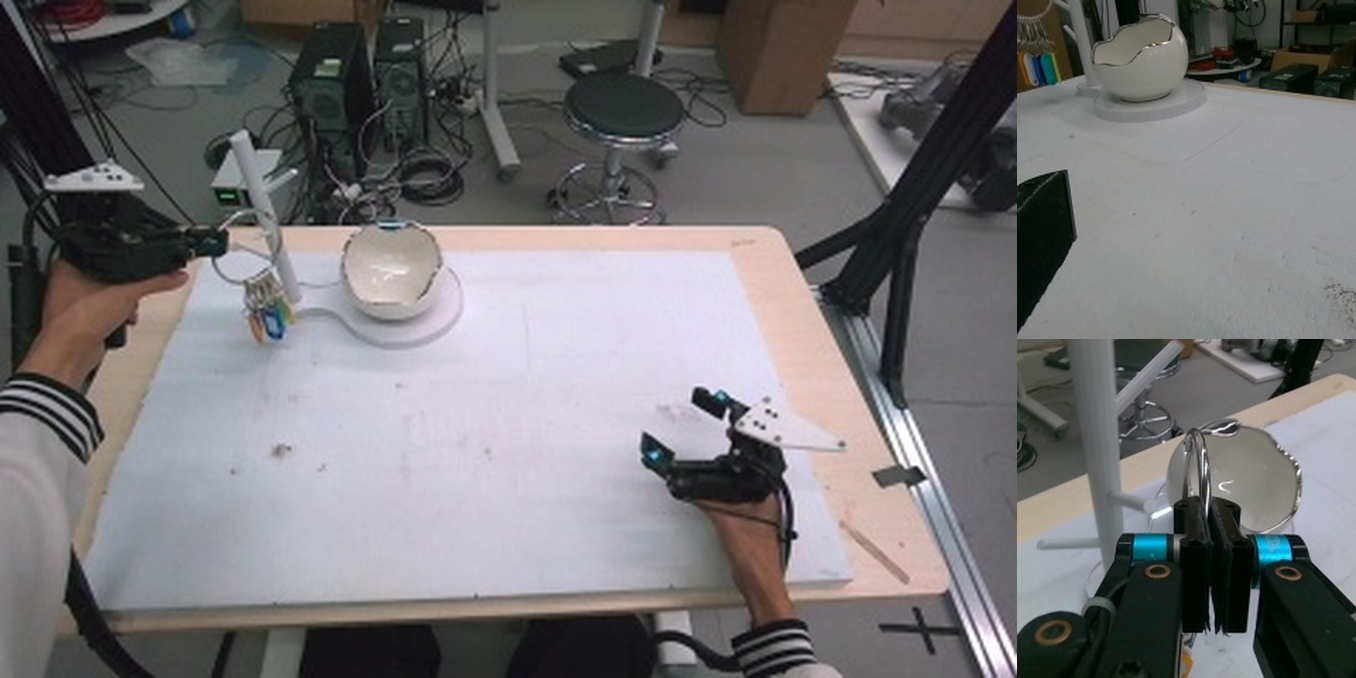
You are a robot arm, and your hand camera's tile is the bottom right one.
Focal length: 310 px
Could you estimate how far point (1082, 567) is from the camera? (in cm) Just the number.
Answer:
31.1
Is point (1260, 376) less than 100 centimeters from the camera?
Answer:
No.
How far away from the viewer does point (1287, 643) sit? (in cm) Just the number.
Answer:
6.1
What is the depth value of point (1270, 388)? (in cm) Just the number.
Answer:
210.6
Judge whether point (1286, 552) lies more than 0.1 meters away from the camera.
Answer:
No.
